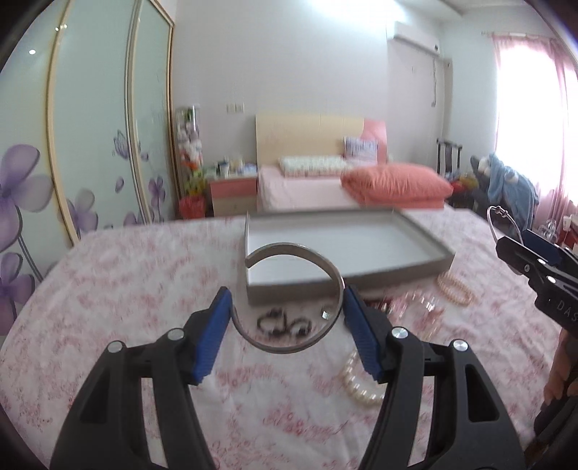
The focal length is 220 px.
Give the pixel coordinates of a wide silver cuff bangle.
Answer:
[289,350]

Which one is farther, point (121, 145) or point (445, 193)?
point (445, 193)

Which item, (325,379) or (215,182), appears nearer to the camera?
(325,379)

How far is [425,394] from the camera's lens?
5.46 inches

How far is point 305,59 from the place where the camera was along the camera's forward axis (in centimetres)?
176.6

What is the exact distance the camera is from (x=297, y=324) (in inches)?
9.15

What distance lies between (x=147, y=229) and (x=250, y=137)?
6.328ft

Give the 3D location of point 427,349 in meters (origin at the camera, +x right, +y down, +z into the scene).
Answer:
(0.054, 0.044, 0.065)

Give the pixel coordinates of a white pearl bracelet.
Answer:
(357,387)

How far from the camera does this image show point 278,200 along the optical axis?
55.77 inches

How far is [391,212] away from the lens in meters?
0.462

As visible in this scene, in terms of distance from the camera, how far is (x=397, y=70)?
1.903 m

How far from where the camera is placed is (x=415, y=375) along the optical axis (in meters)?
0.050

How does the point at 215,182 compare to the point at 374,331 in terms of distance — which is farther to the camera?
the point at 215,182

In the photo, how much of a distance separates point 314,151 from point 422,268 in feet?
6.980

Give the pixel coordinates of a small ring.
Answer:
(327, 314)

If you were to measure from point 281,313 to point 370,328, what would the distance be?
182mm

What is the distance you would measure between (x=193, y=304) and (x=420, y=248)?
388 mm

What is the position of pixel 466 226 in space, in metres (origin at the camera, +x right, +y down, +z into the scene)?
(0.486, -0.026, 0.460)

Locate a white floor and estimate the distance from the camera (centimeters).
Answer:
[365, 240], 39.2 centimeters

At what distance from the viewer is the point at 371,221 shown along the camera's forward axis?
1.505 feet
